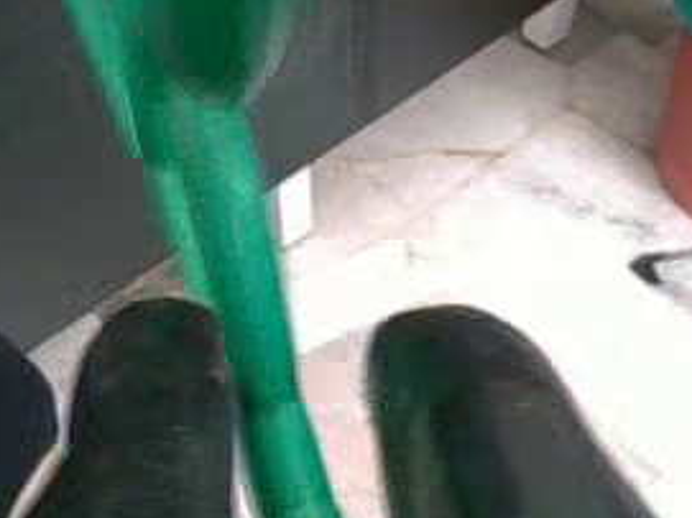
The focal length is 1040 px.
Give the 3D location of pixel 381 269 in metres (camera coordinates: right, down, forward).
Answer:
(0.034, 0.011, 0.962)

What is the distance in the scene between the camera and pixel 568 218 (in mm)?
994

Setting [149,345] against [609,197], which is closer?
[149,345]

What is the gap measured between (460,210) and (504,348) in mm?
916

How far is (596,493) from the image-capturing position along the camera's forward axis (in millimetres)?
70

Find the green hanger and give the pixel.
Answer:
[277, 463]

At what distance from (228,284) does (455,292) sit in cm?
85.9

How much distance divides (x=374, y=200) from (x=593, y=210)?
0.661ft

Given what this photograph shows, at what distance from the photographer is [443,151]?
3.404ft

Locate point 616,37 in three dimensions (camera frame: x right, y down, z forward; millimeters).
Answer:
(279, -228, 1123)

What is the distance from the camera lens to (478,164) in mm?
1029

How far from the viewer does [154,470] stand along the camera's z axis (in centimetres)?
6.8

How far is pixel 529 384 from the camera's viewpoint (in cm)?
8.2

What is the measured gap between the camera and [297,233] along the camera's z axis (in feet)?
3.158

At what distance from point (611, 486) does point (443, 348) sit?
2.0 cm

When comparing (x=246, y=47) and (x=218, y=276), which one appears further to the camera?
(x=218, y=276)

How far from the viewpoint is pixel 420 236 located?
0.983 m
